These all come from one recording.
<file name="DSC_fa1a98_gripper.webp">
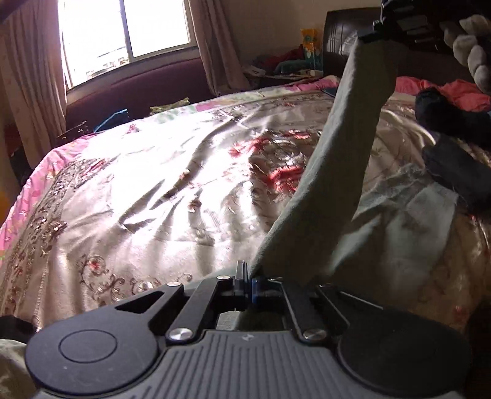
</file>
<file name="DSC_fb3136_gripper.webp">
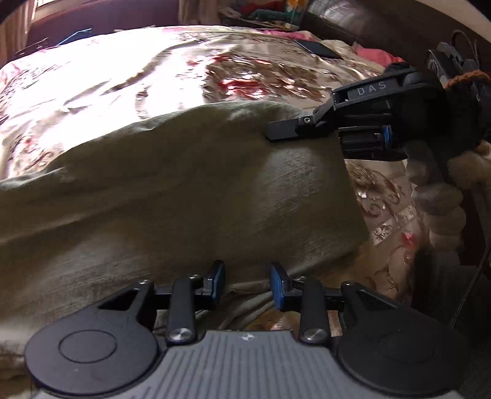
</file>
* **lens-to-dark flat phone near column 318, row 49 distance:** 812 millimeters
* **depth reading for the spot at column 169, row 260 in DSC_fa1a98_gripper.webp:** 273 millimeters
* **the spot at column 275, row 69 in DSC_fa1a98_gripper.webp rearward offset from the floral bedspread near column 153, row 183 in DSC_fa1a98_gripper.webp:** 1256 millimeters
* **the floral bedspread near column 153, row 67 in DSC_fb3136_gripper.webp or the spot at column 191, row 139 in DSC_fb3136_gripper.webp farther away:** the floral bedspread near column 153, row 67 in DSC_fb3136_gripper.webp
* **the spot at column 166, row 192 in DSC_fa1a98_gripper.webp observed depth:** 407 millimeters
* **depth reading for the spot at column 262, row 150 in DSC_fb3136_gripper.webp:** 163 millimeters
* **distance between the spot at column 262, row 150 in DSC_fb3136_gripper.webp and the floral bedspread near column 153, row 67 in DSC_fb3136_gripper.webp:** 382 millimeters
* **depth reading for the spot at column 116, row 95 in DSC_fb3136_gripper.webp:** 279 millimeters
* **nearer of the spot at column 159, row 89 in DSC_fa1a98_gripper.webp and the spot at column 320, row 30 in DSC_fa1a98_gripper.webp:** the spot at column 320, row 30 in DSC_fa1a98_gripper.webp
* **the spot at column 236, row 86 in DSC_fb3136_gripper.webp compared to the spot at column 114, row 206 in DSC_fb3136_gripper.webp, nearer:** the spot at column 114, row 206 in DSC_fb3136_gripper.webp
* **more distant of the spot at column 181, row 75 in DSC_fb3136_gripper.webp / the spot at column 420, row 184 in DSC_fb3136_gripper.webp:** the spot at column 181, row 75 in DSC_fb3136_gripper.webp
